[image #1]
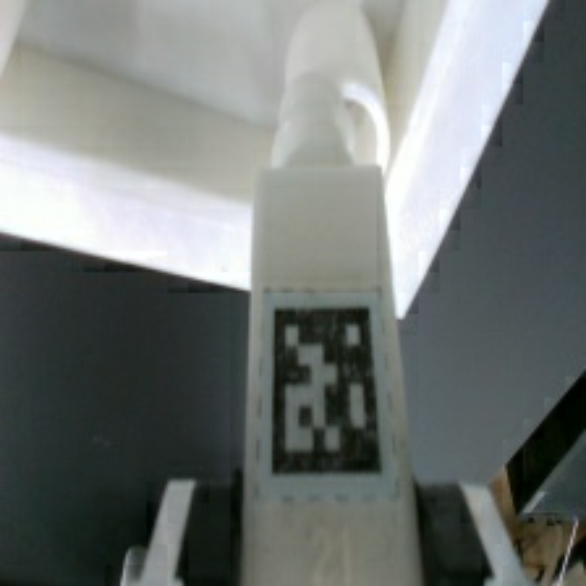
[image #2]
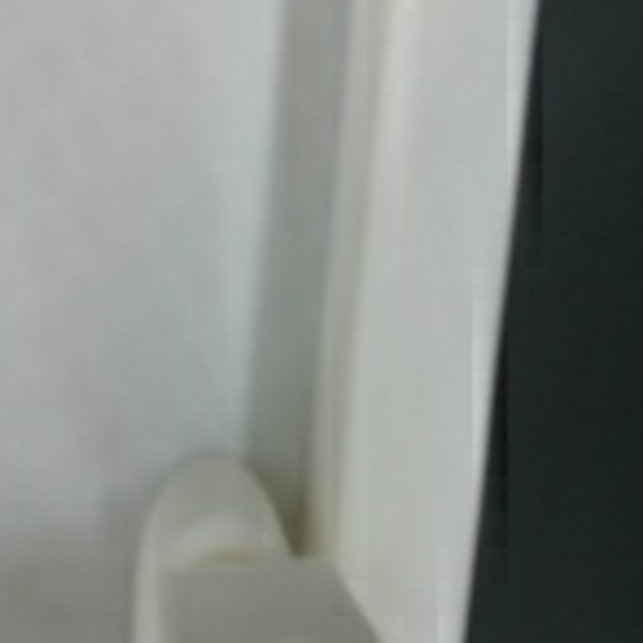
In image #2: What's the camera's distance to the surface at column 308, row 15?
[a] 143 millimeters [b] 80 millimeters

a

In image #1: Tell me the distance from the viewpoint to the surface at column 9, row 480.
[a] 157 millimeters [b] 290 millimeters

b

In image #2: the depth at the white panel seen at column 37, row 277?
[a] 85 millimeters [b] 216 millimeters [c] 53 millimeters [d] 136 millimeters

d

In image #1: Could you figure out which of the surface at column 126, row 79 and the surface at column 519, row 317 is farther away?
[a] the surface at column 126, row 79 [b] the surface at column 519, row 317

b

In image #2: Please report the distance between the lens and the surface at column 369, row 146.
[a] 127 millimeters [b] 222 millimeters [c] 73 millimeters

a

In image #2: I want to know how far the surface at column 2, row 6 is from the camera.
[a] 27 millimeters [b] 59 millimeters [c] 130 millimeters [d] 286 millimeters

c

